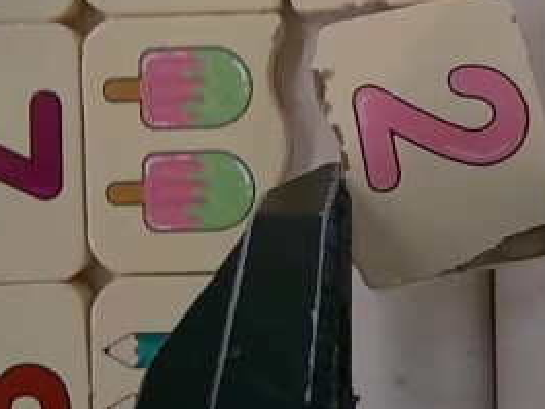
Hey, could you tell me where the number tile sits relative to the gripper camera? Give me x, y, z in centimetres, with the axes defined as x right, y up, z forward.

(0.8, 0.5, 9.9)

